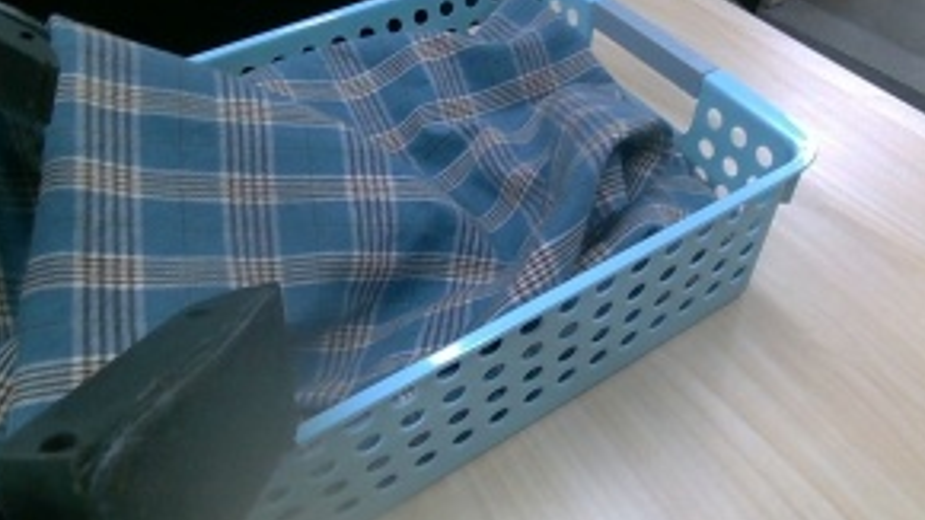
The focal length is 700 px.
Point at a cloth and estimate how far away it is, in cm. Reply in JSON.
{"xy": [403, 177], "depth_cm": 27.6}
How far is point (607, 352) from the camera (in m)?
0.271
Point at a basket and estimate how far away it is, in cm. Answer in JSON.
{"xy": [422, 422], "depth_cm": 22.3}
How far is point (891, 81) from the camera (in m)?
1.520
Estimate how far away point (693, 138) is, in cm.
30.9
